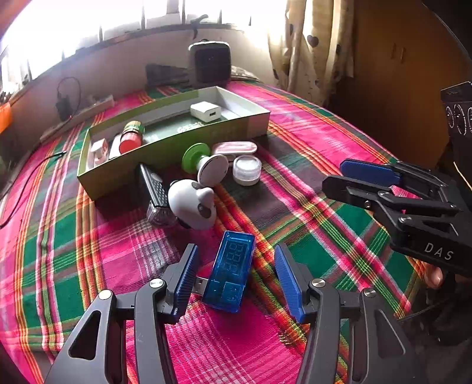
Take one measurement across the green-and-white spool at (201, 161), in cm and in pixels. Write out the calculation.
Actual span ≈ 4.3 cm
Opposite edges: (187, 149), (222, 178)
Apparent span = √((222 − 187)² + (178 − 149)²) = 45 px
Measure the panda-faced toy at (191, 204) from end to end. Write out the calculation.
Actual span ≈ 3.4 cm
Opposite edges: (170, 208), (214, 201)
Apparent span = √((214 − 170)² + (208 − 201)²) = 45 px
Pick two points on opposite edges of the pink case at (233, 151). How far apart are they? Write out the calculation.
Actual span ≈ 4.5 cm
Opposite edges: (212, 153), (256, 149)
Apparent span = √((256 − 212)² + (153 − 149)²) = 44 px
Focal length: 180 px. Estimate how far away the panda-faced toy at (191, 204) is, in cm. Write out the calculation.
Depth = focal length × actual span ÷ apparent span = 180 × 3.4 ÷ 45 = 13.6 cm
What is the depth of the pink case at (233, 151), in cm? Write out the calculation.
Depth = focal length × actual span ÷ apparent span = 180 × 4.5 ÷ 44 = 18.4 cm
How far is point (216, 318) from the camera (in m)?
0.10
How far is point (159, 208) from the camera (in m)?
0.12
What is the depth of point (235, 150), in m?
0.18
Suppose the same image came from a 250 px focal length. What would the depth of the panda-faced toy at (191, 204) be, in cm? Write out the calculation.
Depth = focal length × actual span ÷ apparent span = 250 × 3.4 ÷ 45 = 18.9 cm
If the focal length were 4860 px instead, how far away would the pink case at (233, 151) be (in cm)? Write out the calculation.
Depth = focal length × actual span ÷ apparent span = 4860 × 4.5 ÷ 44 = 497.0 cm
